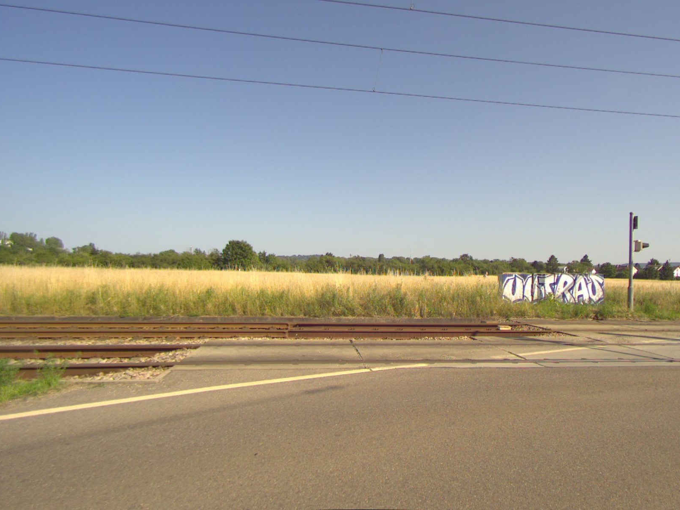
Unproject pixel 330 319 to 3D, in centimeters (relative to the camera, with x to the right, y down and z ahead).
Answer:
(-24, 160, 1085)

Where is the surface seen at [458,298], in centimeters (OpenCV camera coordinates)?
(364, 128, 1257)

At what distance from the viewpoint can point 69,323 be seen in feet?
29.3

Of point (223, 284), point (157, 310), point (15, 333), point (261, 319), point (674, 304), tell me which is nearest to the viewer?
point (15, 333)

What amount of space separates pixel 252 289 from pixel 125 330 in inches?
158

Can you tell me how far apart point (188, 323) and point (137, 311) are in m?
2.01

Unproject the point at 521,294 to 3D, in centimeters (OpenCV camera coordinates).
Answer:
(650, 135, 1455)

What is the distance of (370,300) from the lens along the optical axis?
12.2 meters

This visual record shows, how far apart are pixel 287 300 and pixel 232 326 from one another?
310 centimetres

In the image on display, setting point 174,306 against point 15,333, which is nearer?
point 15,333

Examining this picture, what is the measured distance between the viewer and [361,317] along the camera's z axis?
1176 cm

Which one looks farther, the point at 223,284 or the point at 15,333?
the point at 223,284

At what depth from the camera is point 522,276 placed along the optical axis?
14.7 metres

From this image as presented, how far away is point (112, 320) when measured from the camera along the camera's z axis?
10.4 meters

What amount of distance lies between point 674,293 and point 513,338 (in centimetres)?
1178

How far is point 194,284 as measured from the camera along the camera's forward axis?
12.2 metres

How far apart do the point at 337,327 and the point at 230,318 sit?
3010 millimetres

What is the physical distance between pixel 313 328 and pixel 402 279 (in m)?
4.90

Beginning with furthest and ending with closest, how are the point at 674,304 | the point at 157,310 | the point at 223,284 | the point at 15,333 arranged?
the point at 674,304, the point at 223,284, the point at 157,310, the point at 15,333

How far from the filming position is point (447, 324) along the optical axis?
381 inches

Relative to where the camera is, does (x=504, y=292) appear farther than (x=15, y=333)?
Yes

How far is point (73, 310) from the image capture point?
37.0 ft

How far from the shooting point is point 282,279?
12413 mm
